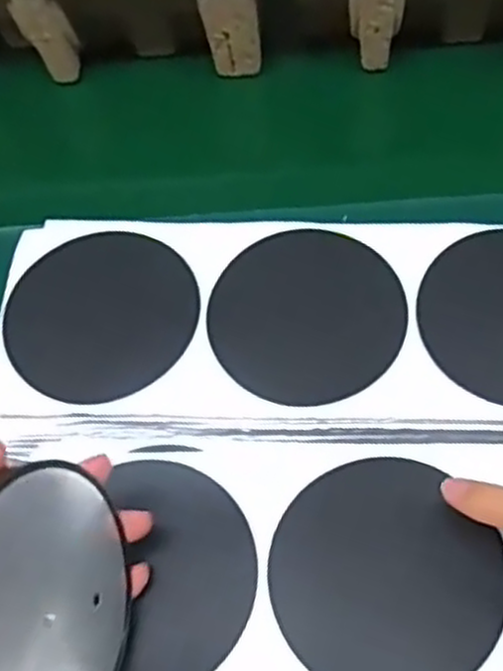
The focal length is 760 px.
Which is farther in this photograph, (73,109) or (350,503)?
(73,109)

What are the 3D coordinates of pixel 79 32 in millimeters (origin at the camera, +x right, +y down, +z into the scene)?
(-126, -224, 574)

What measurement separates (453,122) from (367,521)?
404mm

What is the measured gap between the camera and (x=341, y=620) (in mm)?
299

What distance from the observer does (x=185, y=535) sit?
31.6 centimetres

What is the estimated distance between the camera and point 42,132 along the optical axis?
2.085 ft

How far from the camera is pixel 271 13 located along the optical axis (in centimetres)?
59.8

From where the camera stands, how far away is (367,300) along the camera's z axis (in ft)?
1.201

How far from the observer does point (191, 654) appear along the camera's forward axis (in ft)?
0.972

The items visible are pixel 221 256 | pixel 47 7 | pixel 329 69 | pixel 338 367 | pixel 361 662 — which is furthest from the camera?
pixel 329 69

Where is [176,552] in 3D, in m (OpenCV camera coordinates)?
(-0.031, 0.089, 0.313)

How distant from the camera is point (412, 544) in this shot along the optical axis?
31.0 centimetres

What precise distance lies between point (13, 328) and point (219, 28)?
0.281 metres

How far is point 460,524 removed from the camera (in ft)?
1.017

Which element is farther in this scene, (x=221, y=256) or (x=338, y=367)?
(x=221, y=256)

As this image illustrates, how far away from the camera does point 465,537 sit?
1.008ft

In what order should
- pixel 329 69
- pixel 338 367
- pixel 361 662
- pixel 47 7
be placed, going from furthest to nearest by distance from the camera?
pixel 329 69
pixel 47 7
pixel 338 367
pixel 361 662

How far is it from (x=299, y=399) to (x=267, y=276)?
69 millimetres

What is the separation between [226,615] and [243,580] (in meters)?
0.015

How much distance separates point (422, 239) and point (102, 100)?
0.355m

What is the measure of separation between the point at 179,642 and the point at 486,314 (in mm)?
200

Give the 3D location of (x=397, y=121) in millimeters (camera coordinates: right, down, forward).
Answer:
(121, -176, 621)

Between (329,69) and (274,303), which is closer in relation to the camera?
(274,303)
